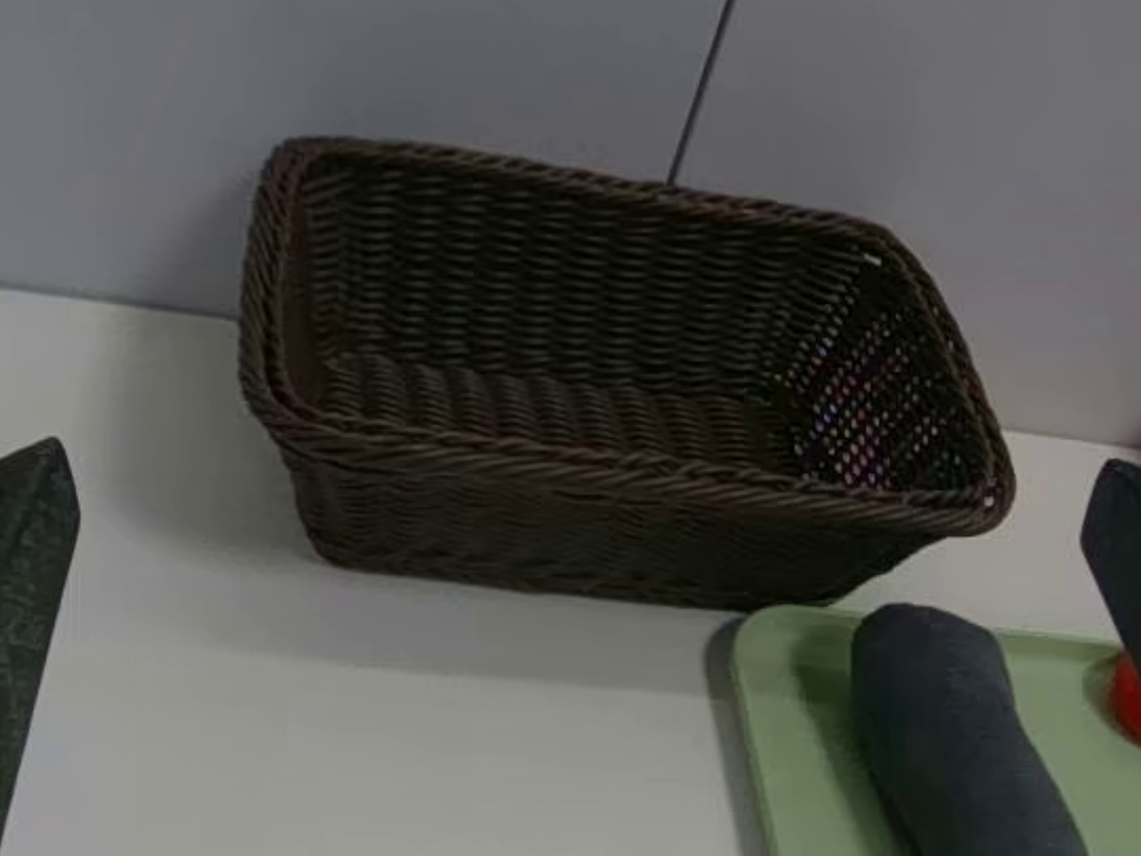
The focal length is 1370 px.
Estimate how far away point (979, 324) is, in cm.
67.7
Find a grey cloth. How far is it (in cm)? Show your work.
Location: (966, 785)
Opposite edges: (883, 805), (1031, 741)
Apparent size = √((1031 − 883)² + (805 − 741)²) = 161 px
Real size ≈ 5.7 cm
Depth = focal length × real size / apparent size = 1370 × 5.7 / 161 = 48.5 cm
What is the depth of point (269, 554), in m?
0.556
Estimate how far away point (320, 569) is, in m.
0.555
